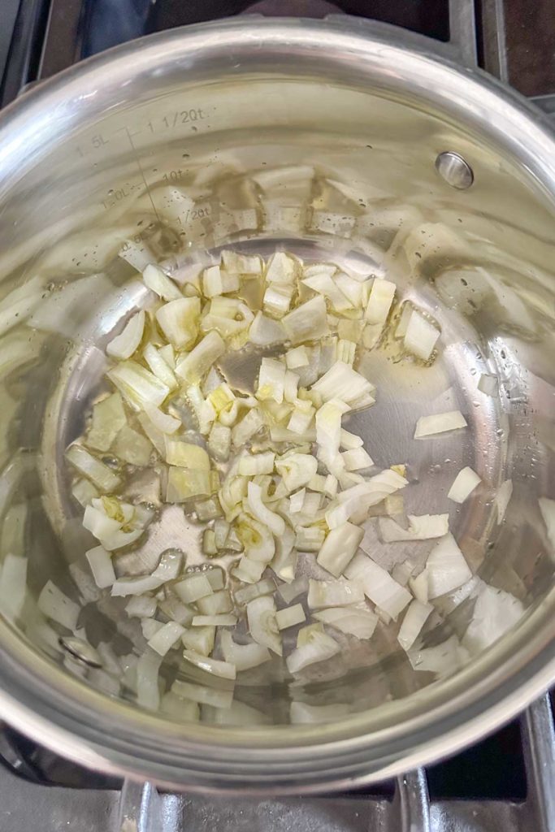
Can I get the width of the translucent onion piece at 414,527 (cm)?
0.8 cm.
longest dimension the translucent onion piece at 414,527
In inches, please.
0.9 in.
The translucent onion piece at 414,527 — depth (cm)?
30.0 cm.
